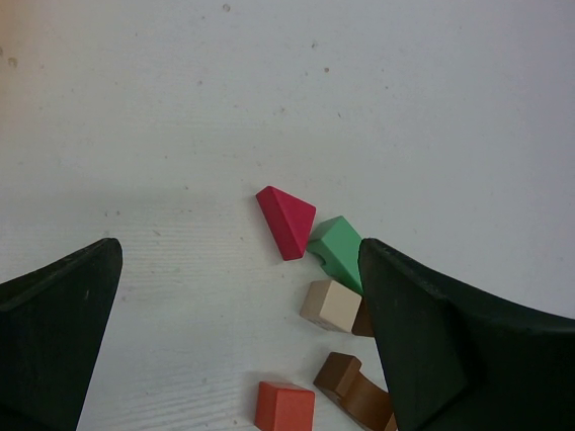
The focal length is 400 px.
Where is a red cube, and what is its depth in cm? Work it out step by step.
Pixel: (285, 405)
Edge pixels: (256, 408), (313, 414)
Apparent span = √((313 − 256)² + (414 − 408)²) = 57 px
Actual span ≈ 4.0 cm
Distance = focal length × actual span / apparent span = 400 × 4.0 / 57 = 28.1 cm
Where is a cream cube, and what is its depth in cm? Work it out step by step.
Pixel: (330, 305)
Edge pixels: (307, 296), (357, 315)
Apparent span = √((357 − 307)² + (315 − 296)²) = 53 px
Actual span ≈ 4.0 cm
Distance = focal length × actual span / apparent span = 400 × 4.0 / 53 = 30.2 cm
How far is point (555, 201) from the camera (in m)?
0.478
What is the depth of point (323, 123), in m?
0.365
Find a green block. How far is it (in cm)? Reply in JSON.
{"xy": [335, 241], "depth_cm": 30.4}
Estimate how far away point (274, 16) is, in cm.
37.3
